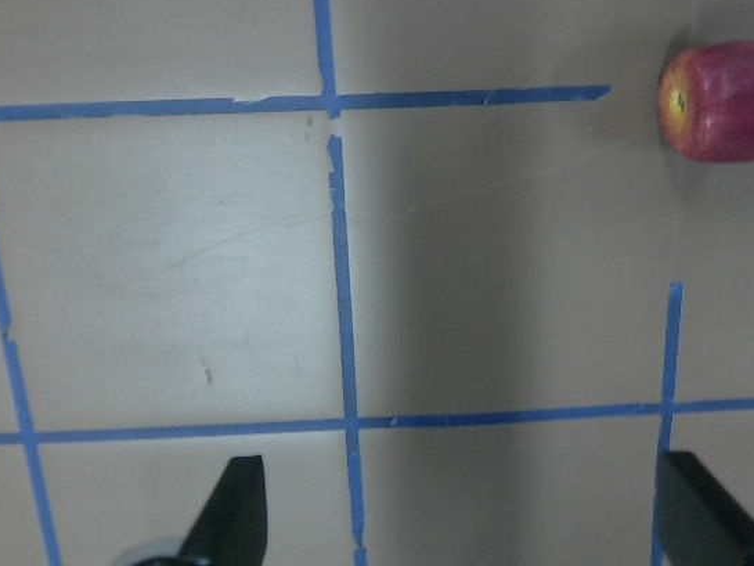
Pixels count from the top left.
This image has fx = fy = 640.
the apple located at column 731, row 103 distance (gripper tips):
0.30 m
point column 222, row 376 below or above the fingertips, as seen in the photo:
above
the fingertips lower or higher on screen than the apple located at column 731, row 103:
lower
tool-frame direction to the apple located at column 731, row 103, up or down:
up
